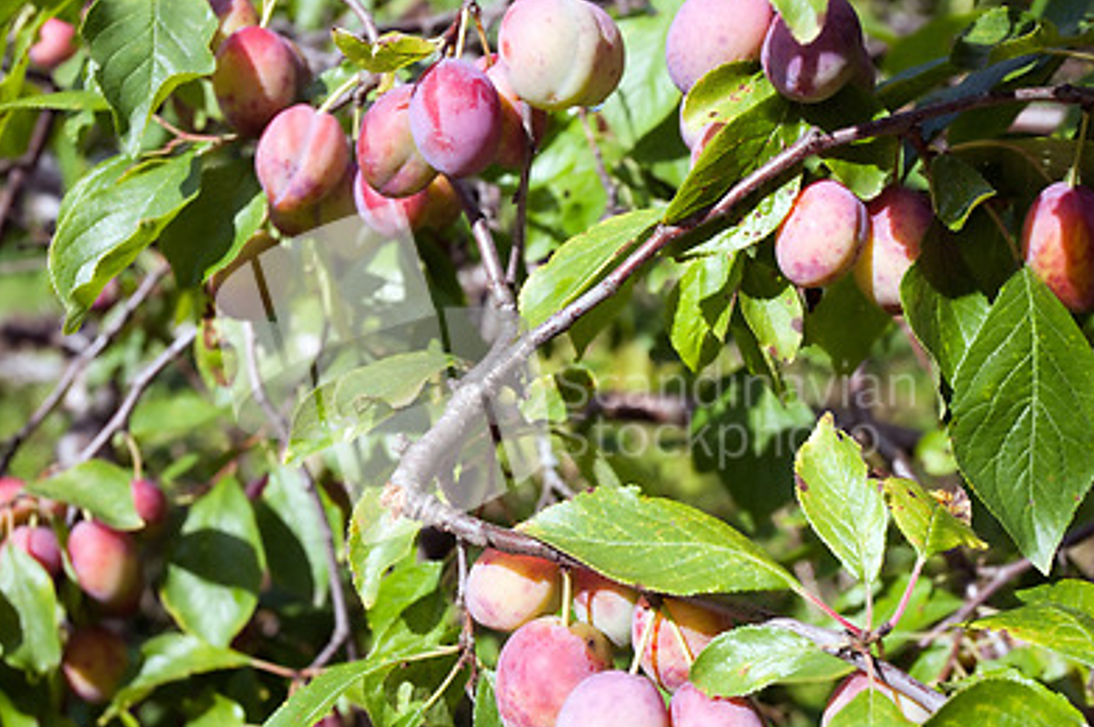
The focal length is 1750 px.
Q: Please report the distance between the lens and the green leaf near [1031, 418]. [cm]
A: 52.6
